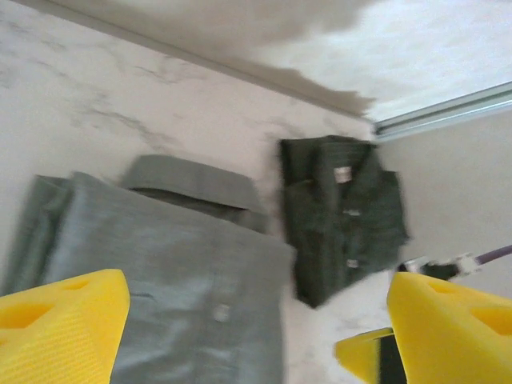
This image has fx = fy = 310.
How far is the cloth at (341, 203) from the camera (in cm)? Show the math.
True size ≈ 22.2 cm
Endpoints: (330, 136), (354, 281)
Apparent size = sqrt((354 - 330)^2 + (281 - 136)^2) = 147 px
Depth = focal length * true size / apparent size = 310 * 22.2 / 147 = 46.8 cm
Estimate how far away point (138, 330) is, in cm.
21.8
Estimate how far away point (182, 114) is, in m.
0.317
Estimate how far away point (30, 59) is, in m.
0.230
